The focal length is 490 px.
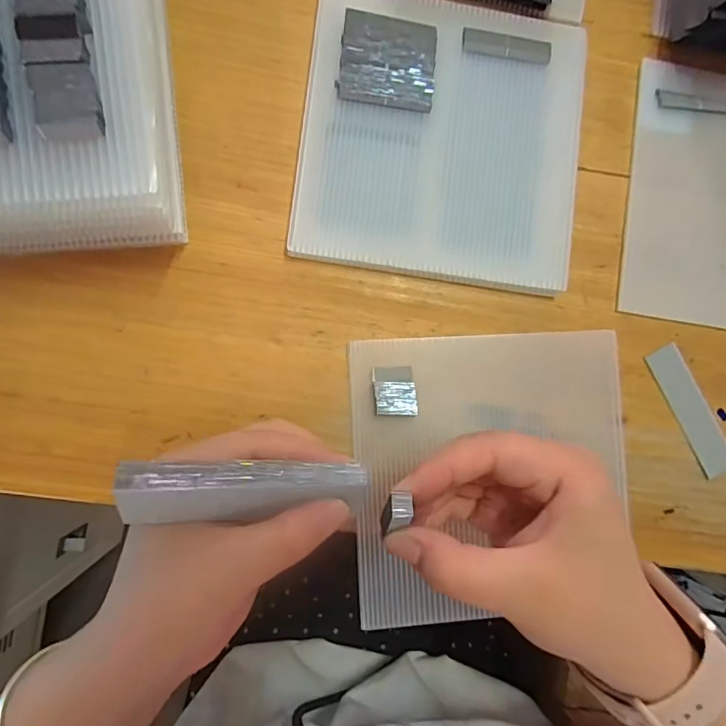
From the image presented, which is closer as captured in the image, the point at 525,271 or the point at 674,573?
the point at 525,271

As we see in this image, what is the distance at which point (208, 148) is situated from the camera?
27.5 centimetres

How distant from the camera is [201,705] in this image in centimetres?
32.5

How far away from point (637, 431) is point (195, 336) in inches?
10.29

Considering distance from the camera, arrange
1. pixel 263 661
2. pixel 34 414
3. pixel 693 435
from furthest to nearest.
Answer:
pixel 263 661, pixel 693 435, pixel 34 414

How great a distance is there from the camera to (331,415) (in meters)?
0.273

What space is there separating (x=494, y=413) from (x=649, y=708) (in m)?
0.143

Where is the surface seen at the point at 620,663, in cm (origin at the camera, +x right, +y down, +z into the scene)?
(9.4, 11.0, 18.0)

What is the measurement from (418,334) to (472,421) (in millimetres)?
58

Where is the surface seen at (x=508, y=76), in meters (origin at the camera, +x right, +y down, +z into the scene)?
(0.085, -0.168, 0.288)

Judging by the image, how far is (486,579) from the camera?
170 mm

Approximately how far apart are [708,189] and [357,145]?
218 millimetres

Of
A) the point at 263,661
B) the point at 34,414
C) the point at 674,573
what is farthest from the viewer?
the point at 674,573

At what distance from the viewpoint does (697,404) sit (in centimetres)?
29.7

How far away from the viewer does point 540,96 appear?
289mm

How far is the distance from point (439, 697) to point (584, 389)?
0.243 m

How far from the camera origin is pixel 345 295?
0.279 metres

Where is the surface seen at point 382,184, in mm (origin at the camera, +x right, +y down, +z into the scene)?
(11, -101, 278)

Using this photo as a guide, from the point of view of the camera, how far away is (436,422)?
27.8 cm

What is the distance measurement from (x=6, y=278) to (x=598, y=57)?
0.369m

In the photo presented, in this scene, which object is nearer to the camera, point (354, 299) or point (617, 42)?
point (354, 299)

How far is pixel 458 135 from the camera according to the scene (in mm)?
284

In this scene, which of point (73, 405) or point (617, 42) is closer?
point (73, 405)
